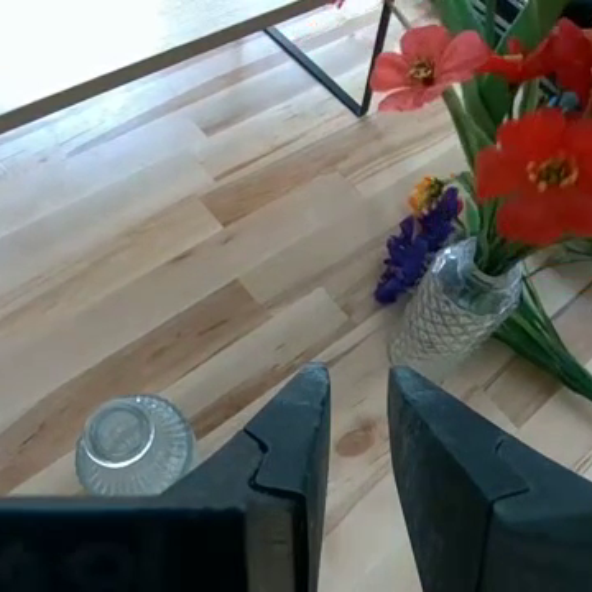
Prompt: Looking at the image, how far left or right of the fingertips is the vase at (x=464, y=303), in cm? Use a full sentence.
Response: The lateral move that lines the hand up with the vase at (x=464, y=303) is 7.2 cm to the right.

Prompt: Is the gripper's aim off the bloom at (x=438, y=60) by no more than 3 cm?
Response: no

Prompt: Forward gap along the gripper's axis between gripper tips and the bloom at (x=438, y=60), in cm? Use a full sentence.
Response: Only counting the approach direction, the bloom at (x=438, y=60) is forward of the fingertip plane by 10.5 cm.

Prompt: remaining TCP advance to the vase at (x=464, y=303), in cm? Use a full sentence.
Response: To be level with the vase at (x=464, y=303), the gripper must still advance 18.4 cm.

